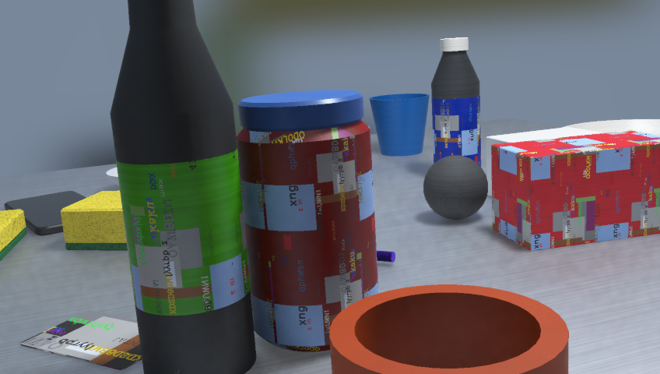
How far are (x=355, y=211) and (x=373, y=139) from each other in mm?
747

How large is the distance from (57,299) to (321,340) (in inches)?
8.60

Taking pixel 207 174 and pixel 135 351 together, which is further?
pixel 135 351

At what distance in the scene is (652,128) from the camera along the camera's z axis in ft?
2.830

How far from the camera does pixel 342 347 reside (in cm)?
28.0

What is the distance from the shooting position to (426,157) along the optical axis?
3.064 ft

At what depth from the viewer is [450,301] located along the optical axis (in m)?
0.331

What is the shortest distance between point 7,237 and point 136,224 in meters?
0.333

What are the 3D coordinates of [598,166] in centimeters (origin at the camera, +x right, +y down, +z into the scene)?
(20.1, -1.5, 52.8)

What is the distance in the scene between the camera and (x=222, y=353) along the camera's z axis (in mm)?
355

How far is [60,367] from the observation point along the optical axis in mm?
388

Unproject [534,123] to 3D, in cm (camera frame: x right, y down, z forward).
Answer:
(34.0, -10.6, 117.6)

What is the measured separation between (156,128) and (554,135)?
0.461 metres

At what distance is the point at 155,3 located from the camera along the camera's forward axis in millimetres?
327

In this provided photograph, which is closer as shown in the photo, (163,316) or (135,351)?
(163,316)

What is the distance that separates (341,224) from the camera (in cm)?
37.0

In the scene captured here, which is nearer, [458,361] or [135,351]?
[458,361]
